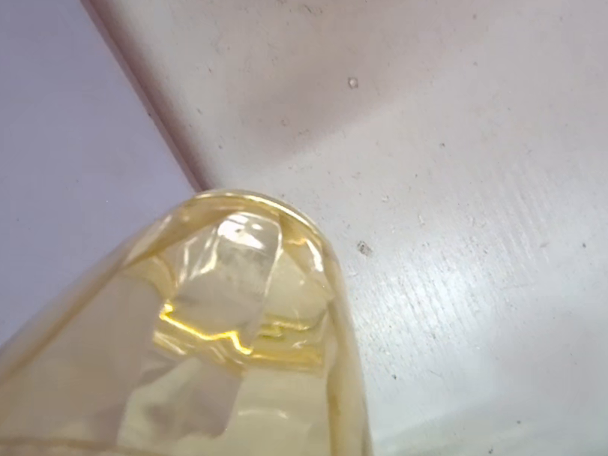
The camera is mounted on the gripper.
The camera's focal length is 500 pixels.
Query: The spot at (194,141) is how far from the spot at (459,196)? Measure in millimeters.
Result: 121
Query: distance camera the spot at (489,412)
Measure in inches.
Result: 9.9
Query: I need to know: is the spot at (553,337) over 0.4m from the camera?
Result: nope
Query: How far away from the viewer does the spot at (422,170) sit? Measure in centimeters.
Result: 21.8
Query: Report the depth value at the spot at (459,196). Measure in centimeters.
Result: 21.7
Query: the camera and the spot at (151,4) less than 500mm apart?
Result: yep
